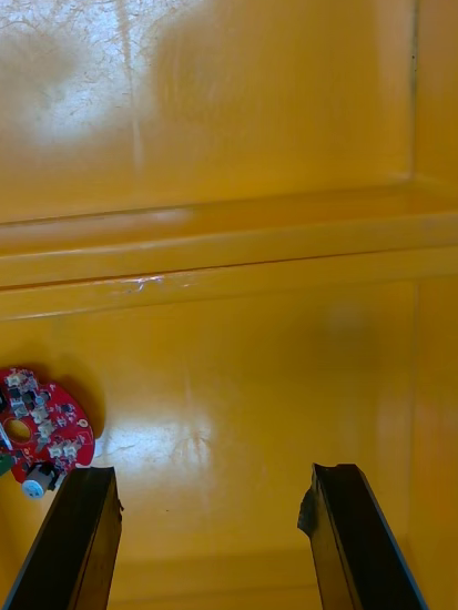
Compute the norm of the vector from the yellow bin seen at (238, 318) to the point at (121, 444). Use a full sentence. The Euclidean distance from the yellow bin seen at (238, 318) to the point at (121, 444) measures 0.123 m.
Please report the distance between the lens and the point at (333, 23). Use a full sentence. Measured from the camera, the point at (333, 23) is 0.215 m away.
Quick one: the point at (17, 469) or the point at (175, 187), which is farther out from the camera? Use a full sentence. Measured from the camera, the farther of the point at (175, 187) and the point at (17, 469) is the point at (17, 469).
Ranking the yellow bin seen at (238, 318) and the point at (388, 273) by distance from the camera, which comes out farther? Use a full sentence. Of the yellow bin seen at (238, 318) and the point at (388, 273), the camera is farther from the yellow bin seen at (238, 318).
